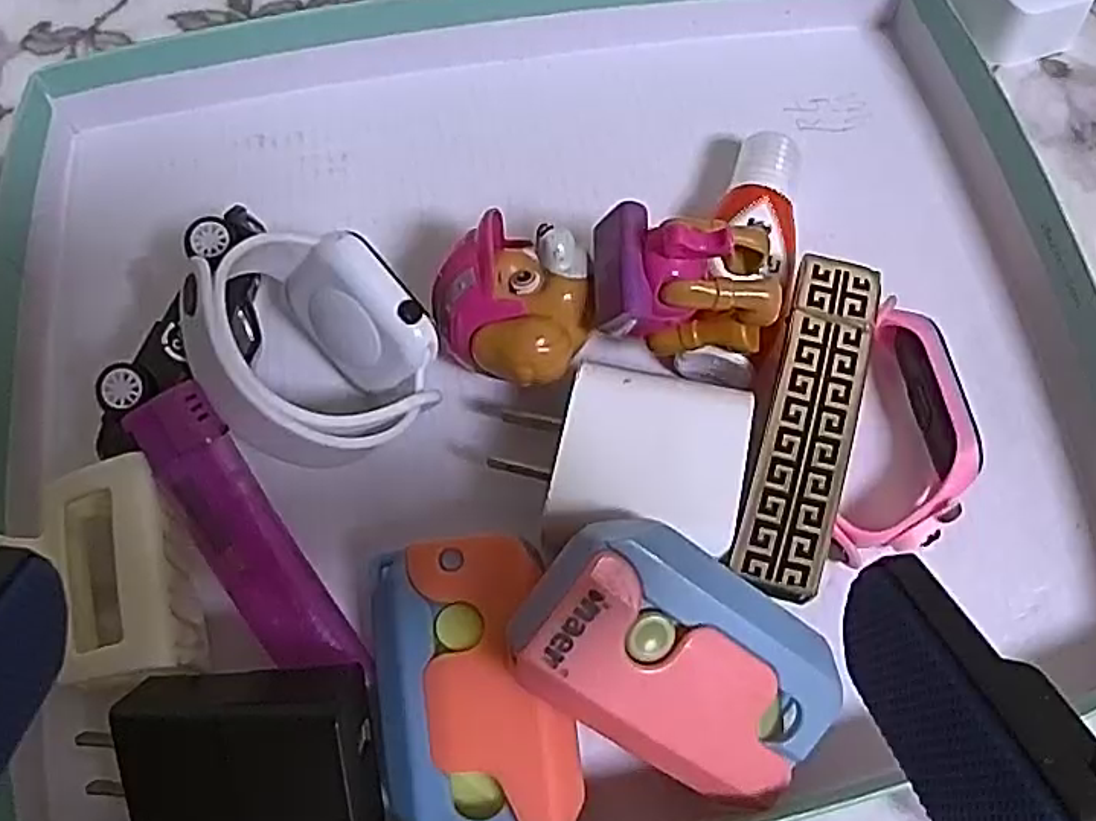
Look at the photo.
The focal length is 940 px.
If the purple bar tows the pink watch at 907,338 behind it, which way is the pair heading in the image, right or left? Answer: left
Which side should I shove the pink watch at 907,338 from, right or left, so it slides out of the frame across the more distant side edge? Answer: right
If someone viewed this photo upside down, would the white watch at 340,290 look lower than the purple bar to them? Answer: yes
